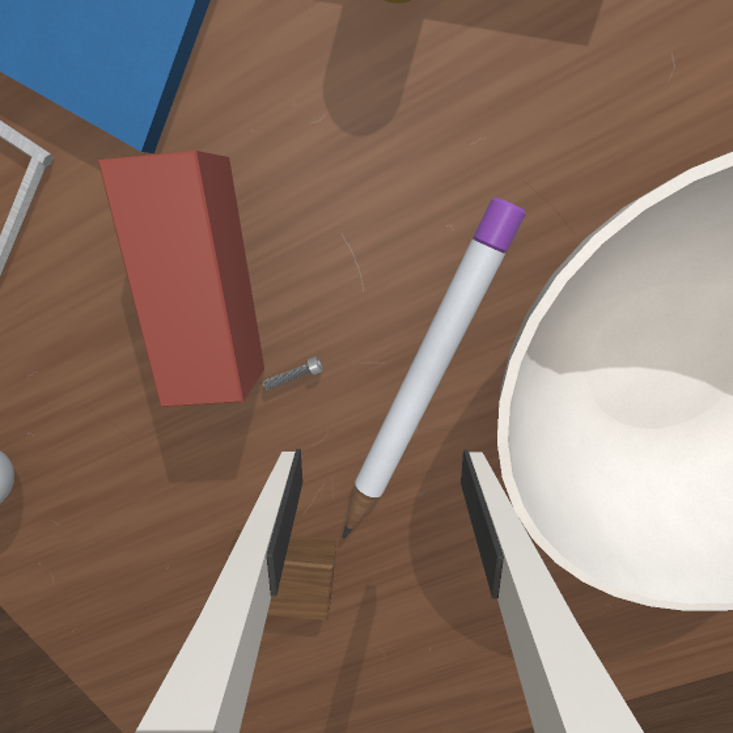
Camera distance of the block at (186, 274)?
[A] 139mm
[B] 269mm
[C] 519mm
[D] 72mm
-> [A] 139mm
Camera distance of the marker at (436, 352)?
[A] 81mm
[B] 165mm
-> [B] 165mm
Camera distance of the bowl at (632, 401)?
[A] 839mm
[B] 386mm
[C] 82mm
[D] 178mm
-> [D] 178mm
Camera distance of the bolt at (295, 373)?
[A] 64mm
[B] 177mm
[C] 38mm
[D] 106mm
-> [B] 177mm
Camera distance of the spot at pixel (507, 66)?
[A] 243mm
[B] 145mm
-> [B] 145mm
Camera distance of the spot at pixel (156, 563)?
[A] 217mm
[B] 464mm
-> [A] 217mm
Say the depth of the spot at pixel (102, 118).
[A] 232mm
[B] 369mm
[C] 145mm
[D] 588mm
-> [C] 145mm
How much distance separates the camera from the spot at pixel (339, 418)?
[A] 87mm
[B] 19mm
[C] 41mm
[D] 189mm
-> [D] 189mm
